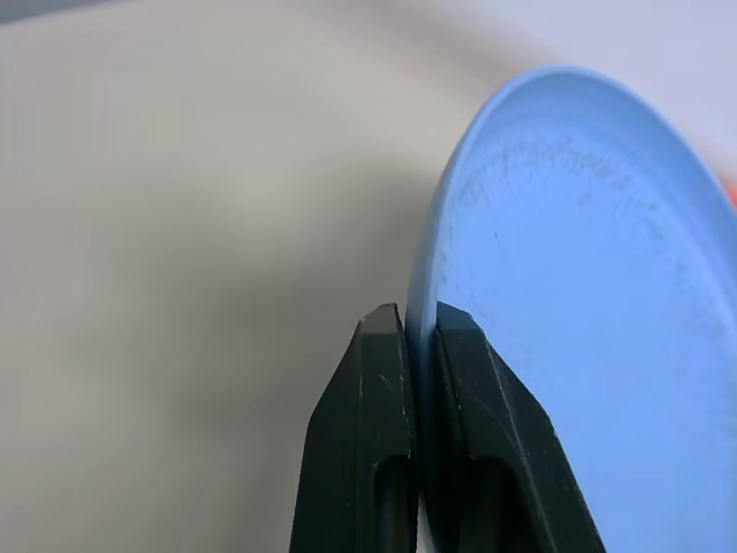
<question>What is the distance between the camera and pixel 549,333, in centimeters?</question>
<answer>13.5cm.</answer>
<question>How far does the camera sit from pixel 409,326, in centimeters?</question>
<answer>8.3cm.</answer>
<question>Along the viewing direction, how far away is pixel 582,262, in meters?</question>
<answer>0.155m.</answer>
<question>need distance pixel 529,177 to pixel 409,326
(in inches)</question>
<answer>3.5in.</answer>
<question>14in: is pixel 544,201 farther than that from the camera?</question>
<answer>No.</answer>
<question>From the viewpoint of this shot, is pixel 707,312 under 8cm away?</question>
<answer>No.</answer>
